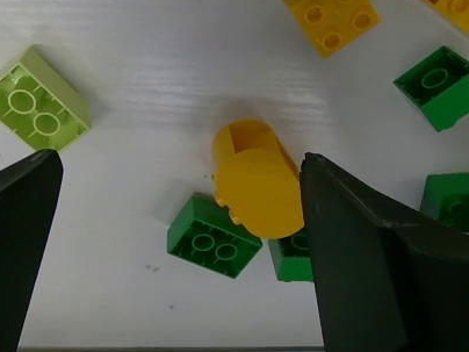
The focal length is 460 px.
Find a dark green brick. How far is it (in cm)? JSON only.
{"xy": [290, 257], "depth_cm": 26.1}
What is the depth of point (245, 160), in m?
0.227
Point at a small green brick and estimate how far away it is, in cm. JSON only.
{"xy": [445, 86], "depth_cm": 22.1}
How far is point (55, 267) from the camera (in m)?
0.298
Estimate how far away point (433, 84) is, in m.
0.231
